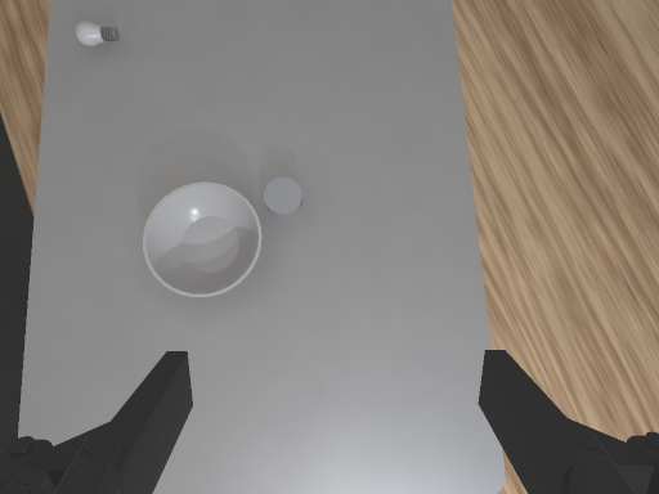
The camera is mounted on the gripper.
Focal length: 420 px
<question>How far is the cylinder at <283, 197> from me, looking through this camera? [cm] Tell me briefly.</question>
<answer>The camera is 40.7 centimeters from the cylinder at <283, 197>.</answer>
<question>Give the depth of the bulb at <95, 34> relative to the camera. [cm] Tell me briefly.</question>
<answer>Roughly 43.3 centimeters from the viewpoint.</answer>
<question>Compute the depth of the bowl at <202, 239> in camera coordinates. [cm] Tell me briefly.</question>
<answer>Close to 41.4 centimeters.</answer>
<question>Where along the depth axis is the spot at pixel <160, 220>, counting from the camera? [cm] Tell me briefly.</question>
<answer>About 39.5 centimeters from the camera.</answer>
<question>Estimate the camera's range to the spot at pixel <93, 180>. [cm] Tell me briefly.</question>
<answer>Its depth is about 42.4 centimeters.</answer>
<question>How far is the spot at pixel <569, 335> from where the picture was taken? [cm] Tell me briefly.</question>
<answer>Approximately 41.5 centimeters.</answer>
